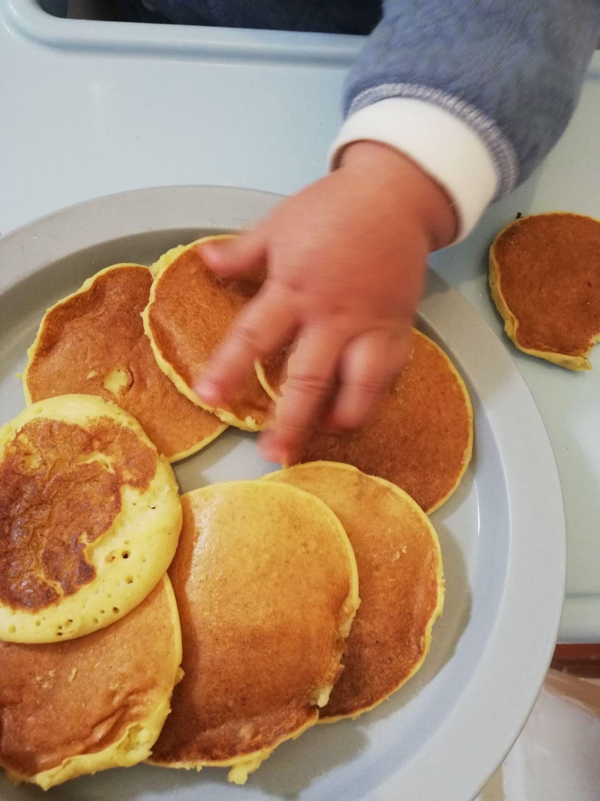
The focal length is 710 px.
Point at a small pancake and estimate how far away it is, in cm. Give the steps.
Location: (256, 622)
Opposite edges: (230, 779), (282, 485)
Apparent span = sqrt((282 - 230)^2 + (779 - 485)^2) = 299 px
Actual span ≈ 9.3 cm
Distance = focal length * actual span / apparent span = 710 * 9.3 / 299 = 22.1 cm
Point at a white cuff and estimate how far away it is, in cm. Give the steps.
Location: (430, 150)
Opposite edges: (361, 109), (495, 190)
Apparent span = sqrt((495 - 361)^2 + (190 - 109)^2) = 157 px
Actual span ≈ 4.8 cm
Distance = focal length * actual span / apparent span = 710 * 4.8 / 157 = 21.7 cm
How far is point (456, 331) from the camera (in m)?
0.26
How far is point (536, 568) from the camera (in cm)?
23.5
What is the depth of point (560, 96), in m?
0.22
